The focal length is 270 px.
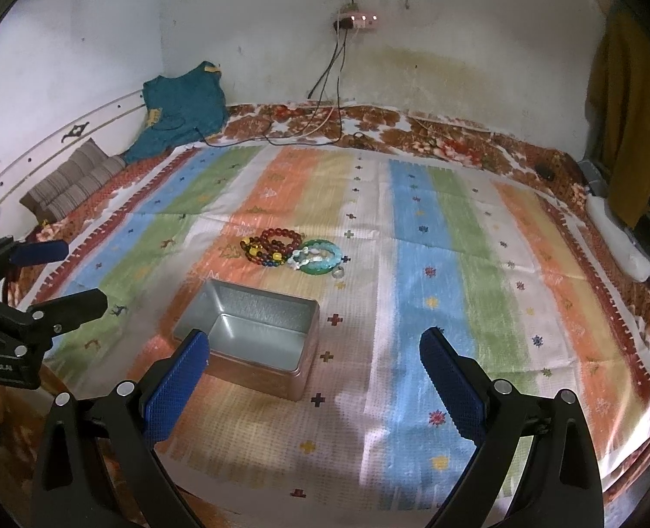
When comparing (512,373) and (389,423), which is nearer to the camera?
(389,423)

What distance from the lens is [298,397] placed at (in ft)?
0.823

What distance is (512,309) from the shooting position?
353mm

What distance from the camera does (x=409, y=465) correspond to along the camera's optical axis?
198 mm

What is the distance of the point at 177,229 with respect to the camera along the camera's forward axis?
0.463m

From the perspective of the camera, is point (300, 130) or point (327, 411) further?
point (300, 130)

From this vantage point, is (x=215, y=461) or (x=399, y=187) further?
(x=399, y=187)

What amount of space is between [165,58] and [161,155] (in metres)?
0.724

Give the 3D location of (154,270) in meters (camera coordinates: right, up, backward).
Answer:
(-0.286, -0.011, -0.381)

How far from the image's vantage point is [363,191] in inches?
22.68

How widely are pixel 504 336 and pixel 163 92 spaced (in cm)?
144.2

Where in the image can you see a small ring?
[337,273]

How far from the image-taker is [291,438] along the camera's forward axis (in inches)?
8.57

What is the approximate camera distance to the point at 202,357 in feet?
0.329

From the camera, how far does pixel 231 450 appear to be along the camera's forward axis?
200mm

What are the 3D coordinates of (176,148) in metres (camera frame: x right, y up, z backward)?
(-0.531, 0.414, -0.782)

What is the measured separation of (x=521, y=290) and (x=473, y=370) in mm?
427

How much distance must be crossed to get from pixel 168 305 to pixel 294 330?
186mm
